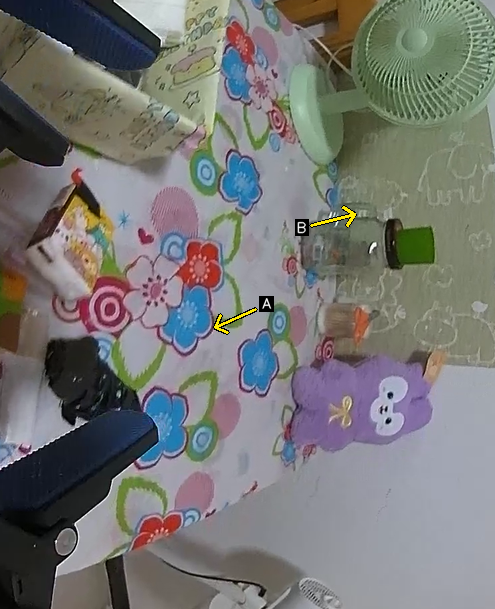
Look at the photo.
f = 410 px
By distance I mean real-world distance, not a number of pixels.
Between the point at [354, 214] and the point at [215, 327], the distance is thirty-eight centimetres.
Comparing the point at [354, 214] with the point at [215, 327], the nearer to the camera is the point at [215, 327].
